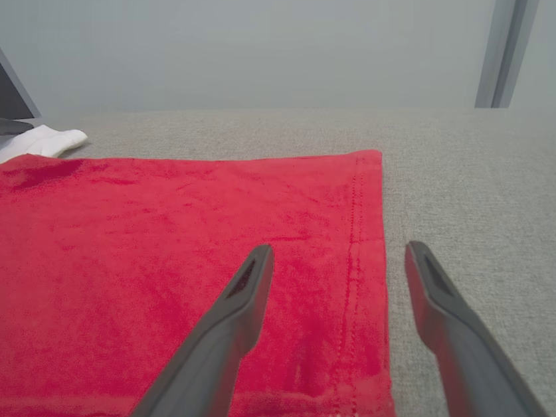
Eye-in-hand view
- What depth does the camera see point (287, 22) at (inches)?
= 22.1
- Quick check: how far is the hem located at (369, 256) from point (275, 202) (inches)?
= 2.8
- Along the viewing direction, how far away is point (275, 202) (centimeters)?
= 20.7
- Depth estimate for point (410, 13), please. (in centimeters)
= 50.1
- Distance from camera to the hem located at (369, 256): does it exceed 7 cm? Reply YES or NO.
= YES.
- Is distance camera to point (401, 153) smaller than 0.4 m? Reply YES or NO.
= YES.
